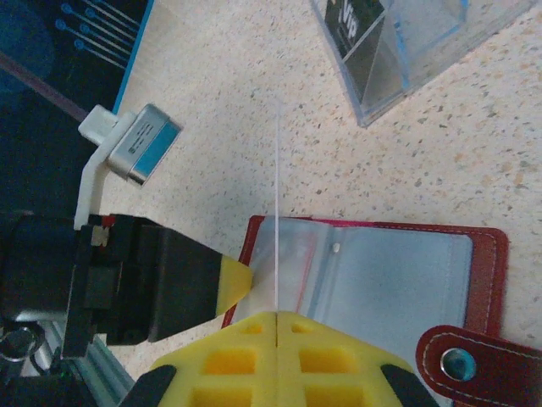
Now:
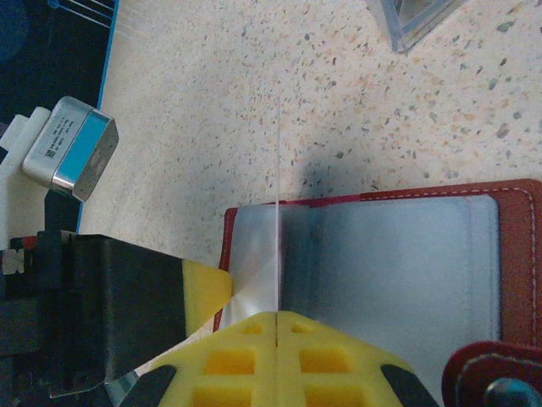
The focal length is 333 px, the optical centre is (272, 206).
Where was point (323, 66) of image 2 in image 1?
[311, 128]
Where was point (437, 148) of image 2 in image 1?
[381, 191]
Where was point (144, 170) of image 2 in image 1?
[152, 195]
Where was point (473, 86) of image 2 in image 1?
[404, 153]
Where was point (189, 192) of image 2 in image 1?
[195, 215]
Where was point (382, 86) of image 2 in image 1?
[350, 147]
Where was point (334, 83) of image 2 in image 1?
[318, 141]
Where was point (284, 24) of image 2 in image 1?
[285, 94]
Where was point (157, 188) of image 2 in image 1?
[164, 211]
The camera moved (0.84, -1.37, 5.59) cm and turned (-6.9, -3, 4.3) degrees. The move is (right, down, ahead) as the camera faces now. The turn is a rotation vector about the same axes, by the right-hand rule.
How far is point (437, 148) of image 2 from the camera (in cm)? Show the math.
In image 1: (381, 191)
Lens distortion: small
Without the rotation = (381, 191) rotated by (6.9, 3, -4.3) degrees = (399, 141)
Parallax in x = 399 - 437 = -38 px
Pixels from centre = 399 - 272 = 127 px
Depth = (focal length · move right - pixels from centre · move ahead) / parallax = (333 · 0.84 - 127 · 5.59) / (-38) = (279.72 - 709.93) / (-38) = -430.21 / (-38) = 11.3 cm
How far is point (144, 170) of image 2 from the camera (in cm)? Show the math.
In image 1: (152, 195)
Lens distortion: small
Without the rotation = (152, 195) rotated by (6.9, 3, -4.3) degrees = (168, 163)
Parallax in x = 168 - 144 = 24 px
Pixels from centre = 168 - 272 = -104 px
Depth = (focal length · move right - pixels from centre · move ahead) / parallax = (333 · 0.84 - (-104) · 5.59) / 24 = (279.72 - (-581.36)) / 24 = 861.08 / 24 = 35.9 cm
